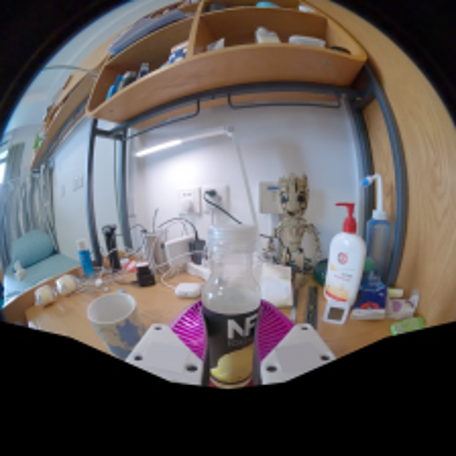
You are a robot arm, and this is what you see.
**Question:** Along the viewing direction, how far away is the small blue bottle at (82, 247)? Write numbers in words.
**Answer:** fifteen inches

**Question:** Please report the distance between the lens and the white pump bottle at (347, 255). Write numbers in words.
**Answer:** ten inches

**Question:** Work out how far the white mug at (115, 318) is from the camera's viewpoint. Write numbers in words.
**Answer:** eight inches

